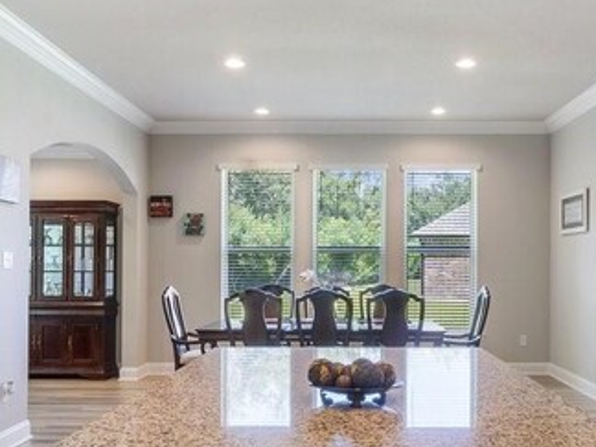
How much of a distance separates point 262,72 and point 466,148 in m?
2.83

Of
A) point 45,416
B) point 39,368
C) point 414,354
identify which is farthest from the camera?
point 39,368

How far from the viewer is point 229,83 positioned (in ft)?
20.6

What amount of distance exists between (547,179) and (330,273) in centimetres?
267

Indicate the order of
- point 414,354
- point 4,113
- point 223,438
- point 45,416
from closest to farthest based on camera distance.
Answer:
1. point 223,438
2. point 414,354
3. point 4,113
4. point 45,416

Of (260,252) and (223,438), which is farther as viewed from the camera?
(260,252)

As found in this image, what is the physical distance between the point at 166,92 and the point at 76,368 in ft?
10.4

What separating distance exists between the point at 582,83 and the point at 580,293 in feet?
6.60

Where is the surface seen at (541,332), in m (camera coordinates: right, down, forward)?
(2.76, 1.23, 7.42)

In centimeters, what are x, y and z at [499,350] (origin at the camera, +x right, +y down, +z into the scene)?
(228, 143, 743)

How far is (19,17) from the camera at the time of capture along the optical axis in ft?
15.7

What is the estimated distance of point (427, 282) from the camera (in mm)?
7578

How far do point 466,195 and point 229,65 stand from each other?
10.7 feet

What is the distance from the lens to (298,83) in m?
6.21

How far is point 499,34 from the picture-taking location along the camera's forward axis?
15.5 feet

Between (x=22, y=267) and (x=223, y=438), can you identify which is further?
(x=22, y=267)

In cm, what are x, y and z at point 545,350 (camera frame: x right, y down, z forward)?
(280, 143, 741)

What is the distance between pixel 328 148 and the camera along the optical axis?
25.5ft

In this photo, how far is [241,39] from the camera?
5049 mm

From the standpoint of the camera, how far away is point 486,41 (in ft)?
16.0

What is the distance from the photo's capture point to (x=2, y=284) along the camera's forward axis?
15.9 ft

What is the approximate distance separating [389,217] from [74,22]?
157 inches

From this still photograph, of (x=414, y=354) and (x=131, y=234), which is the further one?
(x=131, y=234)
